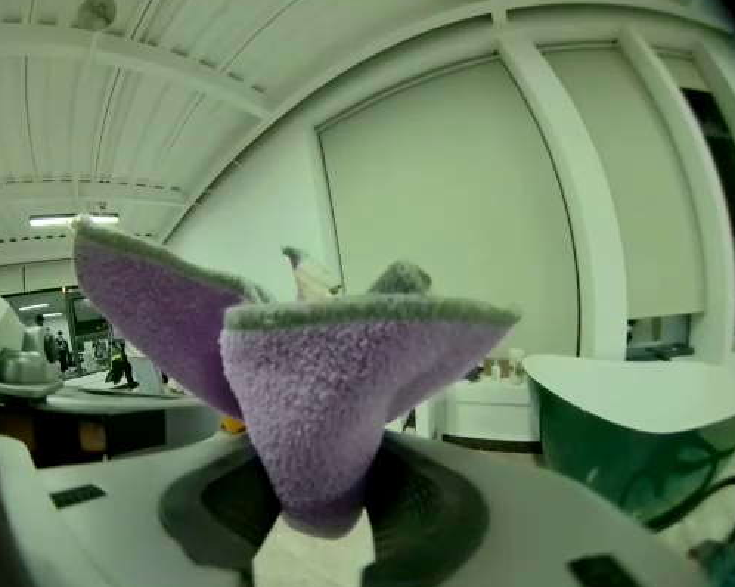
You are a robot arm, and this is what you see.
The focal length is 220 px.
> Quick check: how far is the surface at 356,257 from the surface at 328,332? Round it.
1.6 m
> Is the camera closer to the surface at 179,422 than to the purple cloth seen at 304,376? Yes or no?
no
> Is it the surface at 459,142 or the surface at 328,332 that's closer to the camera?
the surface at 328,332
> Please report the distance between the lens and the surface at 371,280. Round it.
1.6 m
> What's the camera's distance to the surface at 146,154? Round it.
1.4 m
> Range to the surface at 356,257? Round it.
1.6 m
> Quick one: depth of the surface at 300,204? Round it.
1.6 m
> Let me check the distance from the purple cloth seen at 304,376 to the surface at 371,280. Round it.
1.5 m
